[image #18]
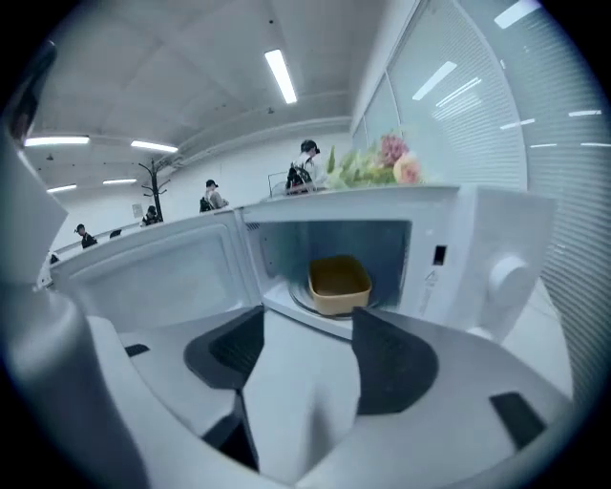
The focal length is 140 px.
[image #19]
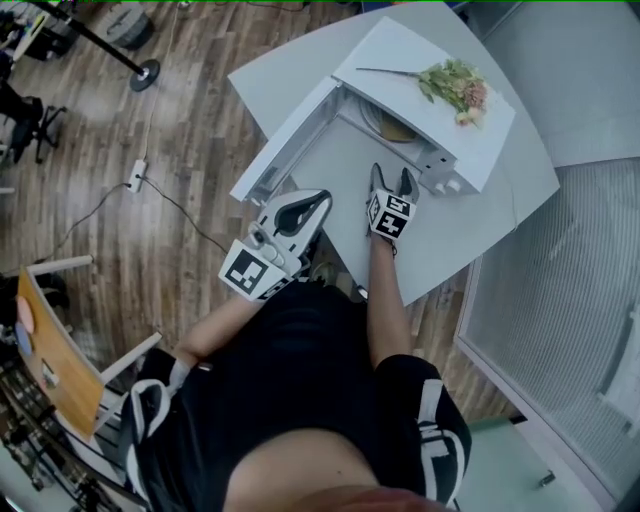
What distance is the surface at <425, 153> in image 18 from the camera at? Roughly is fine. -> 0.9 metres
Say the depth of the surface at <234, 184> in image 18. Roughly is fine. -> 3.9 metres
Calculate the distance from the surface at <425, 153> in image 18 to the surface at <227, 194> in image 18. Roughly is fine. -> 4.7 metres
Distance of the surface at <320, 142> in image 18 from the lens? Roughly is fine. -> 3.3 metres
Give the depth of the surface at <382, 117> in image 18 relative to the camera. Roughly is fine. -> 1.4 metres
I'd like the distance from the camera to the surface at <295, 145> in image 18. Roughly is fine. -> 3.4 metres
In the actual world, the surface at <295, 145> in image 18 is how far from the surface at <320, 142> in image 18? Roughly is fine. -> 0.7 metres
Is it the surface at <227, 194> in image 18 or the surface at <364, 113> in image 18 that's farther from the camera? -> The surface at <227, 194> in image 18
